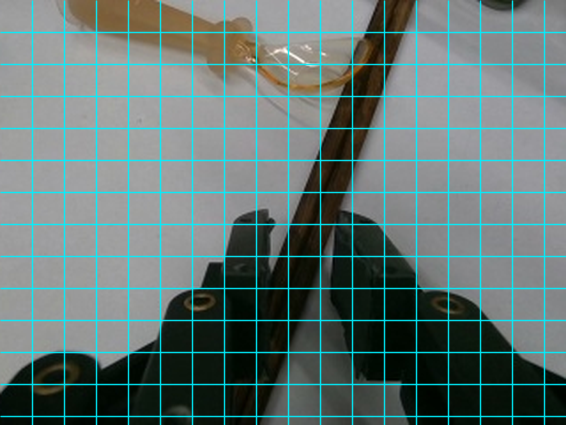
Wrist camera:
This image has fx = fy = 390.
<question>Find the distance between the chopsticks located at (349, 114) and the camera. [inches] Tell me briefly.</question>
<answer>Close to 5.4 inches.</answer>
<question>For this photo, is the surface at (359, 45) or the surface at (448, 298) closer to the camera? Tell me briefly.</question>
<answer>That's the surface at (448, 298).</answer>
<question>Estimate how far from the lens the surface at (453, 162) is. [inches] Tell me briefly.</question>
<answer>It's 5.1 inches away.</answer>
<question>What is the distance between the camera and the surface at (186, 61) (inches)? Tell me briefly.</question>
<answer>About 6.0 inches from the camera.</answer>
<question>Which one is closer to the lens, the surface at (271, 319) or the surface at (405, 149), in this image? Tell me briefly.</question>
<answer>The surface at (271, 319), I think.</answer>
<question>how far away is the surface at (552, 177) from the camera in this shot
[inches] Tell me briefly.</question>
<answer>The depth is 4.9 inches.</answer>
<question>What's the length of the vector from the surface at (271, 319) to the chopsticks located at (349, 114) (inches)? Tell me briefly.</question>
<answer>About 3.0 inches.</answer>
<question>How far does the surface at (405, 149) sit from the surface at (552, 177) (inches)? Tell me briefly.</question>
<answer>Somewhere around 1.8 inches.</answer>
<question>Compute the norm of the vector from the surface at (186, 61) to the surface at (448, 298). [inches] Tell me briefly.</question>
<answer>Approximately 5.2 inches.</answer>
